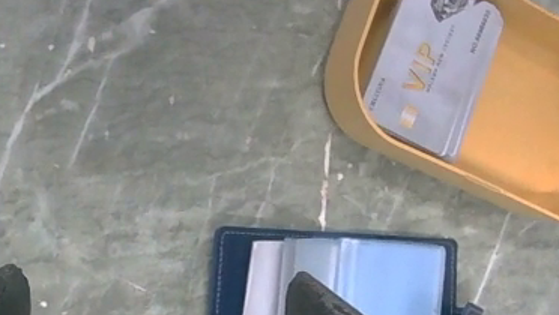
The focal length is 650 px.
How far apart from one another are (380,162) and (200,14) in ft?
0.438

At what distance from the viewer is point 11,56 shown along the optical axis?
0.981 ft

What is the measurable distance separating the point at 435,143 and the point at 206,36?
0.140m

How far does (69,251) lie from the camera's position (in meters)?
0.308

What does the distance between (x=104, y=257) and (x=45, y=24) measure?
118 millimetres

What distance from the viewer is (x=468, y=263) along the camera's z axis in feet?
1.349

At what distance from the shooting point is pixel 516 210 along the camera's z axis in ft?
1.351

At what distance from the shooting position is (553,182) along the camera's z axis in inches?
17.04

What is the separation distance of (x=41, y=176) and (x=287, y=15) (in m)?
0.159

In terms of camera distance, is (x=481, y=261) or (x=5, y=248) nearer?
(x=5, y=248)

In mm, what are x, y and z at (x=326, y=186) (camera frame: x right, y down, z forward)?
(25, 17, 371)

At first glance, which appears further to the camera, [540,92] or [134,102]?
[540,92]

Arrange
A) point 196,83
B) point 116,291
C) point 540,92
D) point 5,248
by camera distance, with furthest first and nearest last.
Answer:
point 540,92, point 196,83, point 116,291, point 5,248

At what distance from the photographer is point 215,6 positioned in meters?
0.346

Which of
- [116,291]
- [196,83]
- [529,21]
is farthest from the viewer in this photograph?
[529,21]

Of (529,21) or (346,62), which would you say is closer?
(346,62)

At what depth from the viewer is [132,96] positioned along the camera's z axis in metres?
0.324

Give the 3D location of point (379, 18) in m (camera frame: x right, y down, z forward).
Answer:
(0.053, -0.076, 0.376)

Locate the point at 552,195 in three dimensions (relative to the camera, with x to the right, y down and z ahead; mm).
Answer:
(168, 25, 431)

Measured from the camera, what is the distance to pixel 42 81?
305 mm

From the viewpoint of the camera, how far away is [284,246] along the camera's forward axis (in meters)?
0.329

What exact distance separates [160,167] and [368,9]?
5.42 inches

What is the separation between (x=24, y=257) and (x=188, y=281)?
0.279 ft
